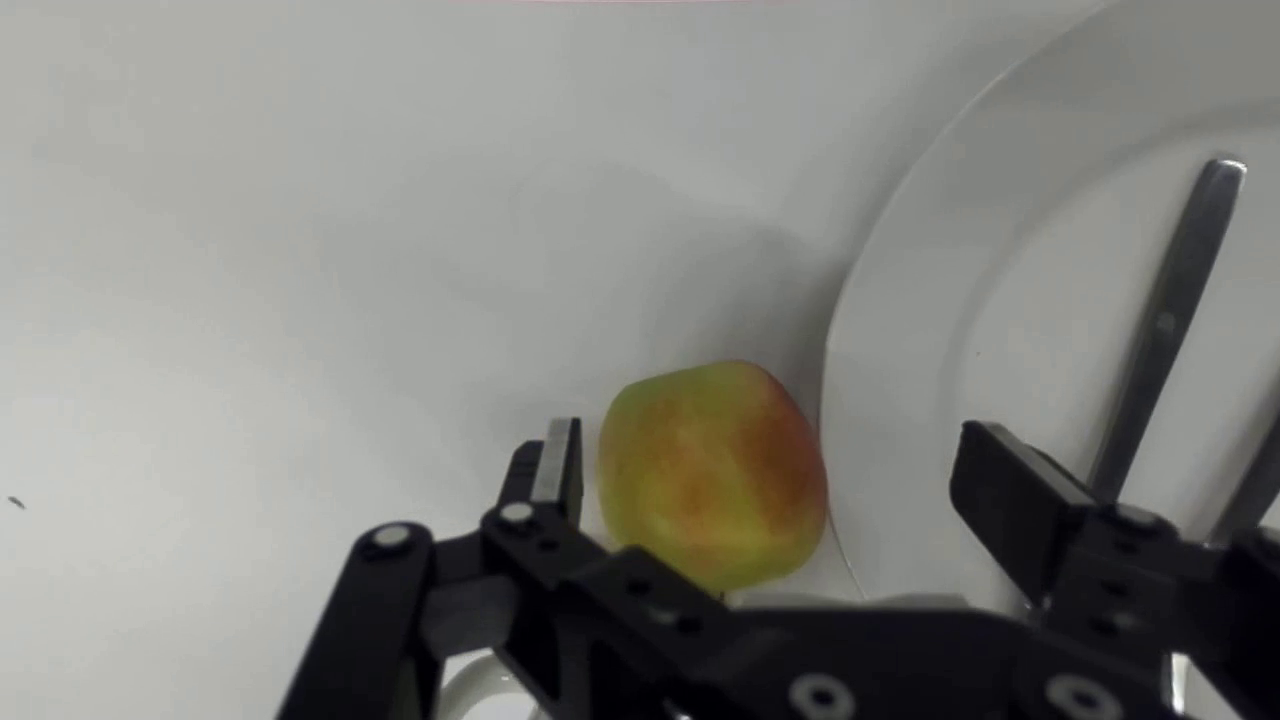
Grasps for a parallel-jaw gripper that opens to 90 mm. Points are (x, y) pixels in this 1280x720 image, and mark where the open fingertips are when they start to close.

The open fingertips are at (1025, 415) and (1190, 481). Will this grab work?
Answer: Yes

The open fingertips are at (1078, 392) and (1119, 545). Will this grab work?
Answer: No

